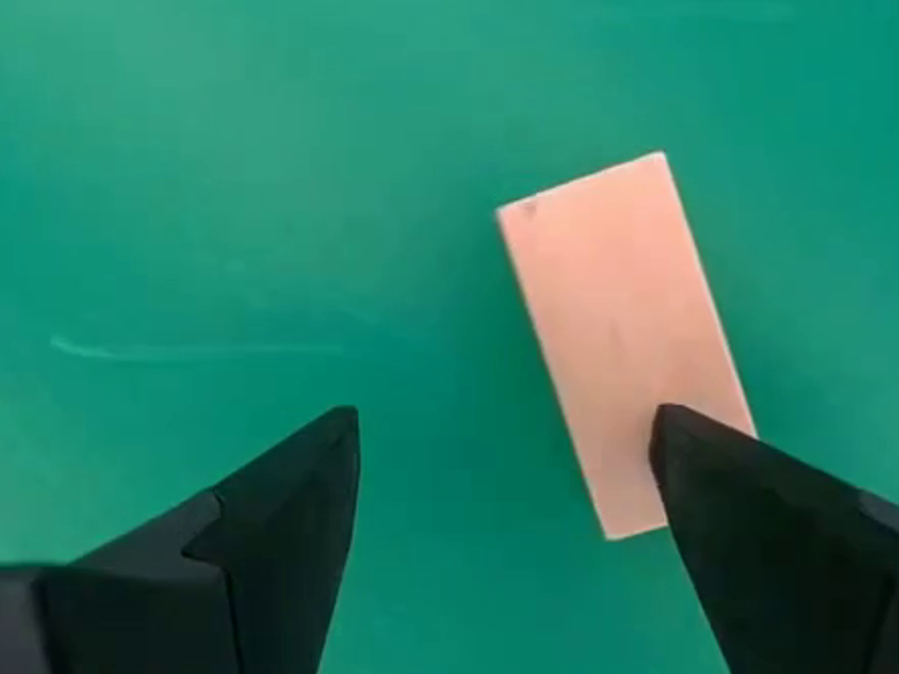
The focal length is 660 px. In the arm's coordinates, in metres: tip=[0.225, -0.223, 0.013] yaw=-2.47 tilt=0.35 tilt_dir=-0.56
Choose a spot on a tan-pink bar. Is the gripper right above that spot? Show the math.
Tan-pink bar: at (622, 337)
Where the gripper would land: (509, 408)
Offset right in the image ≈ 0.021 m
Offset up in the image ≈ 0.015 m
Image right, in the arm's axes = (cos(yaw), sin(yaw)) = (cos(-2.47), sin(-2.47)) = (-0.783, -0.622)
Image up, in the arm's axes = (-sin(yaw), cos(yaw)) = (0.622, -0.783)
Move = offset right · image right + offset up · image up = 0.021 · (-0.783, -0.622) + 0.015 · (0.622, -0.783) = (-0.007, -0.025) m
Target = tip + move = (0.225, -0.223) + (-0.007, -0.025) = (0.218, -0.248) m
Distance to move = √((-0.007)² + (-0.025)²) = 0.026 m
Lined up (within 0.02 m)? 0.026 ≥ 0.02, so no
